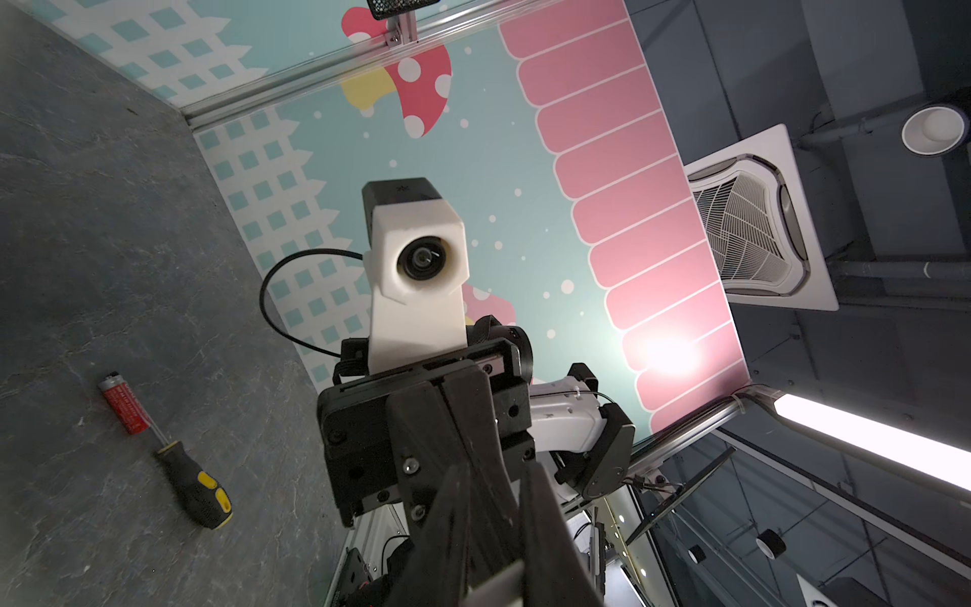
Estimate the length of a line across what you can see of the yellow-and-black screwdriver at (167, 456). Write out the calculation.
True size ≈ 15.2 cm
Opposite edges: (102, 381), (225, 523)
Size in the image = √((225 − 102)² + (523 − 381)²) = 188 px
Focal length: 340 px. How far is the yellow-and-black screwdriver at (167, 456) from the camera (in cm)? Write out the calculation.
Depth = focal length × true size / size in the image = 340 × 15.2 / 188 = 27.5 cm
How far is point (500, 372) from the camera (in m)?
0.186
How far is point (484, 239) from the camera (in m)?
0.749
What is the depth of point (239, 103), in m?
0.657
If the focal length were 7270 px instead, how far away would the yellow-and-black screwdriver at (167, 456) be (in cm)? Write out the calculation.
Depth = focal length × true size / size in the image = 7270 × 15.2 / 188 = 587.8 cm
